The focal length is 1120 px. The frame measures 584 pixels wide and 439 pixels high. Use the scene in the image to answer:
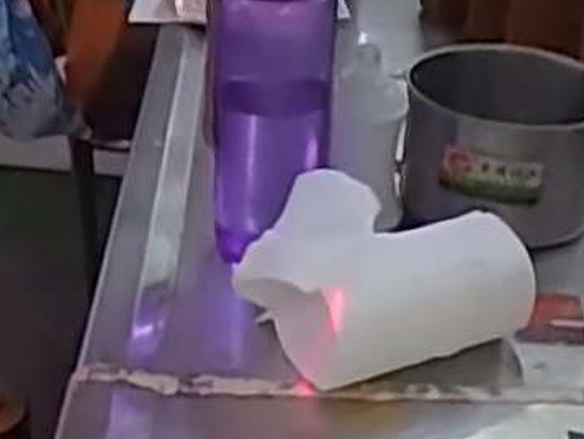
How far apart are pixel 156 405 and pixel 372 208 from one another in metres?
0.158

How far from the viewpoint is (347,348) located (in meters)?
0.634

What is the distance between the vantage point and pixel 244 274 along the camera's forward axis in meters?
0.596

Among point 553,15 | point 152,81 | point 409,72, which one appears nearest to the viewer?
point 409,72

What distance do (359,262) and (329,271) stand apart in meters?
0.017

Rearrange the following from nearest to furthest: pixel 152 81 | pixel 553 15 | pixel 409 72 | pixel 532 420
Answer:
pixel 532 420
pixel 409 72
pixel 553 15
pixel 152 81

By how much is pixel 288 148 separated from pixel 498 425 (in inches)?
8.35

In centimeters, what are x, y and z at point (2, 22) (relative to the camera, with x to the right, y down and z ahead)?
(-34.2, -23.3, 133.5)

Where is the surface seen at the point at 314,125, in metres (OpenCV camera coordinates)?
(0.014, -0.056, 0.664)

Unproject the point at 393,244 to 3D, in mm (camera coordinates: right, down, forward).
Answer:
(56, 14, 614)

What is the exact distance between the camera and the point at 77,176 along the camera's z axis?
215.7 cm

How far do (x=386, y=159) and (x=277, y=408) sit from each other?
0.250 metres

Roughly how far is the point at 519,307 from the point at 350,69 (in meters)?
0.186

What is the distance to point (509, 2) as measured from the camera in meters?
1.080

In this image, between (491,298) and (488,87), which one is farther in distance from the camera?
(488,87)

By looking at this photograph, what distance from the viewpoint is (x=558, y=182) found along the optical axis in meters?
0.797

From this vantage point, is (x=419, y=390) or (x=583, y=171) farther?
(x=583, y=171)

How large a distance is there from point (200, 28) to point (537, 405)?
1.933 feet

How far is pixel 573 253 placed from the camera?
74.1cm

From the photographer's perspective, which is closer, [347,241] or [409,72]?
[347,241]

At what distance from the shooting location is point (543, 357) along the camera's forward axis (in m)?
0.632

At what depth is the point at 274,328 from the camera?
640mm

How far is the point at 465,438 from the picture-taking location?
1.848ft
